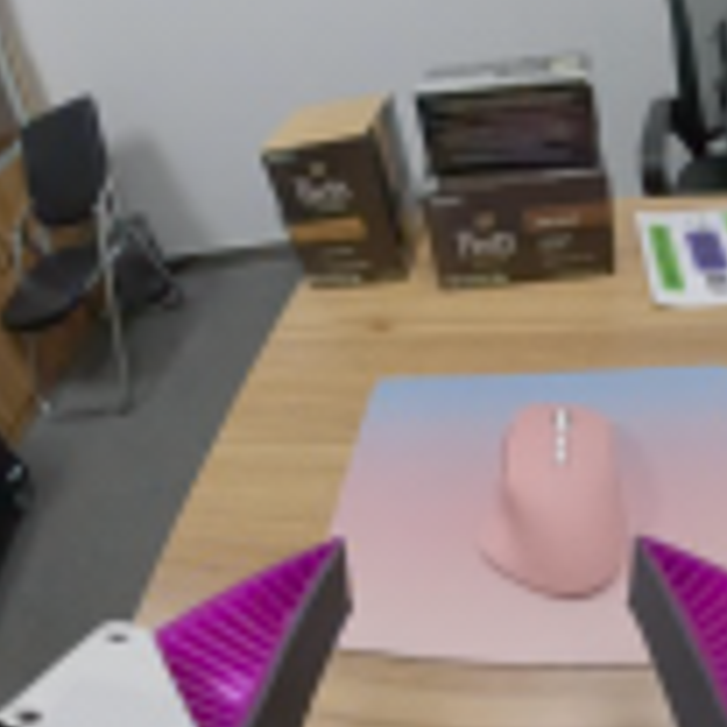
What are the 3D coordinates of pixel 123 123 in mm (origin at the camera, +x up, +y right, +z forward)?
(824, -896, 1984)

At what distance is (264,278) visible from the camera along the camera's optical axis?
6.995ft

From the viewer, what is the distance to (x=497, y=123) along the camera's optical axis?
43.0 centimetres

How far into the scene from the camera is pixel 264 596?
13.4 cm

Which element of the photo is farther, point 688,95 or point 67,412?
point 67,412

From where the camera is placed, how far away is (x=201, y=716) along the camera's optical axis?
89 millimetres

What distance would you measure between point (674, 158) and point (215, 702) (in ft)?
5.90

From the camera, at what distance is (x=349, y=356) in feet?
1.66

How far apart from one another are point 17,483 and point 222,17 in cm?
148.0

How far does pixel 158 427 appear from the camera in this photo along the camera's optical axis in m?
1.71

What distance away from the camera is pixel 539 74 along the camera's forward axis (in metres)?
0.41

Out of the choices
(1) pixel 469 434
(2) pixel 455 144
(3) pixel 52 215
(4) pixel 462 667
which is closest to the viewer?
(4) pixel 462 667

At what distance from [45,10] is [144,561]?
1.84 m

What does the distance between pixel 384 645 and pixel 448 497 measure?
103mm

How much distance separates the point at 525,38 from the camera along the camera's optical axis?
4.734 feet

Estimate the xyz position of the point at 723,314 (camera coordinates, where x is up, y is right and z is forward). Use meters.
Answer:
(0.034, 0.269, 0.409)

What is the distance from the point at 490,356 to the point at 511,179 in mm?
136

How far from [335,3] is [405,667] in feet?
5.52

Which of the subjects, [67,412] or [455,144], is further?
[67,412]

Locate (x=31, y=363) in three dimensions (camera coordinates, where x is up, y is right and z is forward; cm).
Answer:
(-2.5, -115.1, 189.6)

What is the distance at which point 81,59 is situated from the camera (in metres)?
1.83

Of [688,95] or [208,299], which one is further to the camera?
[208,299]

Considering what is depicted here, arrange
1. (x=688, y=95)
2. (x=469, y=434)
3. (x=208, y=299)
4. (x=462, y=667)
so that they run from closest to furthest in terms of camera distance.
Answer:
1. (x=462, y=667)
2. (x=469, y=434)
3. (x=688, y=95)
4. (x=208, y=299)
